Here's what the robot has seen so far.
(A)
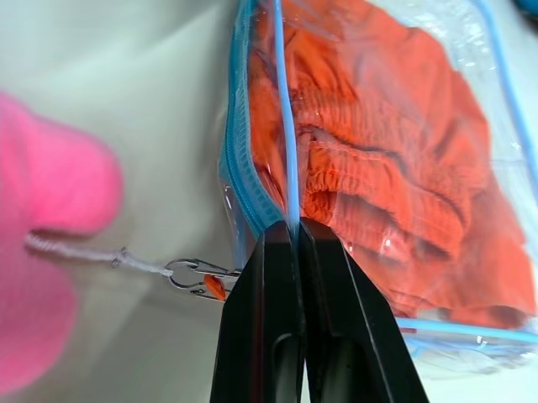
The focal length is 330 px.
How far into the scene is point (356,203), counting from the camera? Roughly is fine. around 12 cm
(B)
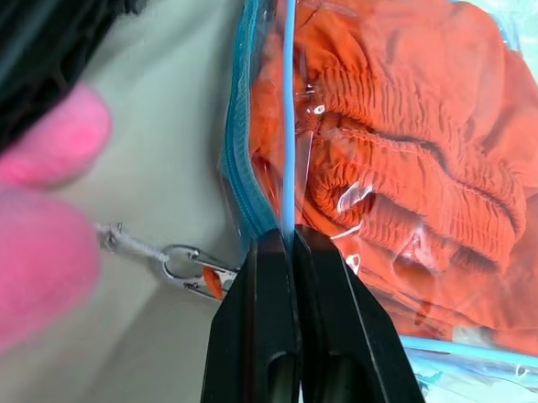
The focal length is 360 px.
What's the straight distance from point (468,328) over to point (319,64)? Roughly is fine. around 10 cm
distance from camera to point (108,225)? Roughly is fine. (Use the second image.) around 11 cm
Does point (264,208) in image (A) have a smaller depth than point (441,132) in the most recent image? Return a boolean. true
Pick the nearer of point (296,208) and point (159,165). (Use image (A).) point (296,208)
